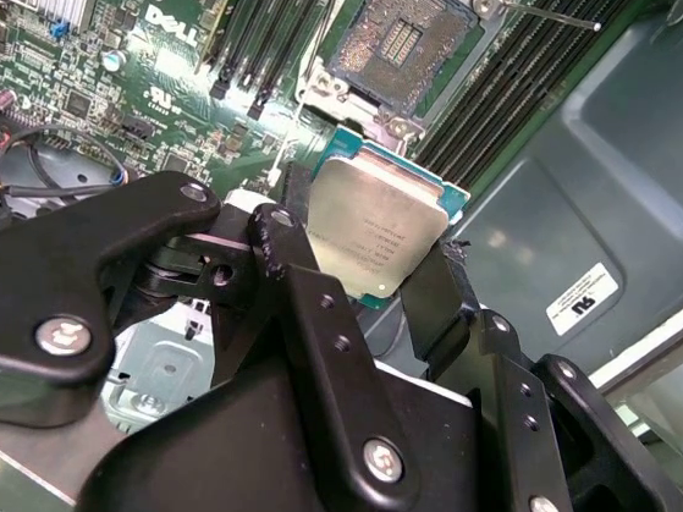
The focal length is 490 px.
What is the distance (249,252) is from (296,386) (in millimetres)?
40

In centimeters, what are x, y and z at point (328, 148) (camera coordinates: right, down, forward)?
(-0.4, -3.0, 13.3)

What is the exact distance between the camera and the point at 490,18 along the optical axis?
23.0 centimetres

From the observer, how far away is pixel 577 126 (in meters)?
0.242

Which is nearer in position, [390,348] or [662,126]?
[662,126]

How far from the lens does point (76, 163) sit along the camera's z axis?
282mm

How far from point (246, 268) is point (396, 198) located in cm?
5.4

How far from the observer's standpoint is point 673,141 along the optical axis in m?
0.188

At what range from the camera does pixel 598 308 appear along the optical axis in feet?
0.601

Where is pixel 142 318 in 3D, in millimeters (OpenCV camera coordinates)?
(-41, 13, 99)

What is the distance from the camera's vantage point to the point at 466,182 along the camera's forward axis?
28.1 cm

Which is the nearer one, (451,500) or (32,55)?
(451,500)

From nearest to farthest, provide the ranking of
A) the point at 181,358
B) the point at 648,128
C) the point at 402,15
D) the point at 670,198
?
the point at 670,198 < the point at 648,128 < the point at 402,15 < the point at 181,358

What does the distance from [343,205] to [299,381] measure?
76 millimetres

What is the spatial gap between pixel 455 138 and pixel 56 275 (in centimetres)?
23.4

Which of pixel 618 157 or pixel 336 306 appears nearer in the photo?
pixel 336 306

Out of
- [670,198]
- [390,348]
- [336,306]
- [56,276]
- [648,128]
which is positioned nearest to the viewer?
[56,276]

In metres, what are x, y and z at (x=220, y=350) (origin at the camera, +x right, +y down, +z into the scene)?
(-0.027, 0.021, 0.107)

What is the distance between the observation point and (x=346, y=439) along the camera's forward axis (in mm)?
61

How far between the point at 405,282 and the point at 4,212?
21.4cm

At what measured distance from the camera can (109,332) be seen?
64 millimetres

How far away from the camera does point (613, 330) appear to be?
6.61 inches

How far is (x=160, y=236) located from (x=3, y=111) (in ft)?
0.763
